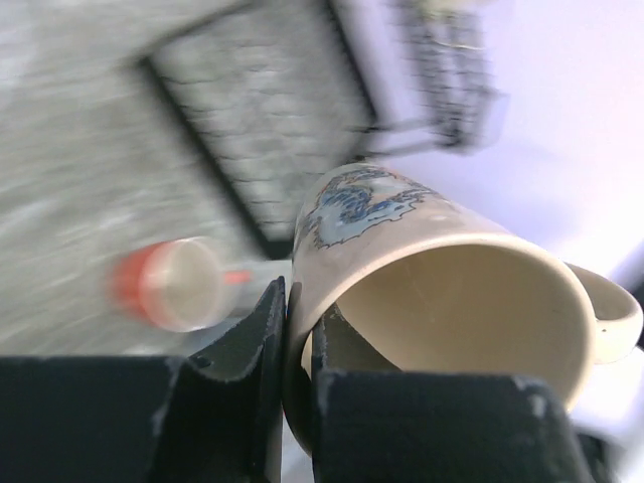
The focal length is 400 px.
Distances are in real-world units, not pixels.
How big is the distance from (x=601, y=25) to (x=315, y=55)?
18.62 inches

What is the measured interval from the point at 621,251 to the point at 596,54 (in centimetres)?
33.7

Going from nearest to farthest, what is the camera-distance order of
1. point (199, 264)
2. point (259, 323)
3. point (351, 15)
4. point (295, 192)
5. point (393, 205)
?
point (259, 323), point (393, 205), point (199, 264), point (295, 192), point (351, 15)

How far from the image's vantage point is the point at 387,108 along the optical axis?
875mm

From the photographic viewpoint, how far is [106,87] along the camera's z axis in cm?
40.3

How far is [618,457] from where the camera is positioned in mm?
518

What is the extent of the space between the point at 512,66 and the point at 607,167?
0.245 meters

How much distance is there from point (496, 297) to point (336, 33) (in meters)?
0.668

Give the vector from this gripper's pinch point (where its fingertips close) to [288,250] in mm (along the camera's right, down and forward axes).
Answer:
(-37, -10, 380)

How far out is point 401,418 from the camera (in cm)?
3.1

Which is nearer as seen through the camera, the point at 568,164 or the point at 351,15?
the point at 568,164

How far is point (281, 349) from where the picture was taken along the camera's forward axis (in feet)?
0.331

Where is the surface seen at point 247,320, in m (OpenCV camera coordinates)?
(-0.019, 0.020, 0.103)

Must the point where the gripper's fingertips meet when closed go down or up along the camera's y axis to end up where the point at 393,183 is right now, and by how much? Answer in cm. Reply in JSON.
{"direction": "up", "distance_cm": 4.2}

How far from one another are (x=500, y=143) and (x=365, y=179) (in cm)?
69.5

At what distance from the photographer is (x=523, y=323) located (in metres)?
0.137

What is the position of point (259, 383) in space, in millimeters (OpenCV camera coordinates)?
(-10, 23, 65)

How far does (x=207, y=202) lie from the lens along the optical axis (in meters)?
0.495

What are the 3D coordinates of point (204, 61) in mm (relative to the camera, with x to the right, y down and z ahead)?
(-144, -226, 486)

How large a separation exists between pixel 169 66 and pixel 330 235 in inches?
16.30

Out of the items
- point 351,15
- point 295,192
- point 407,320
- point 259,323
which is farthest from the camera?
point 351,15

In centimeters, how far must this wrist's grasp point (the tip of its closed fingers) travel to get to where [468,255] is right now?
7.1

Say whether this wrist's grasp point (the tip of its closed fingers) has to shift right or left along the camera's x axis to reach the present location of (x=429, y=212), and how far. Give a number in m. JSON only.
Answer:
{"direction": "right", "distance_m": 0.038}

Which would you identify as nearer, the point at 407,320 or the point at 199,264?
the point at 407,320

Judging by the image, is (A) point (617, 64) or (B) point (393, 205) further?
(A) point (617, 64)

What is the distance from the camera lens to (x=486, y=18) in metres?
0.732

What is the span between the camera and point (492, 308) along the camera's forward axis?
154 mm
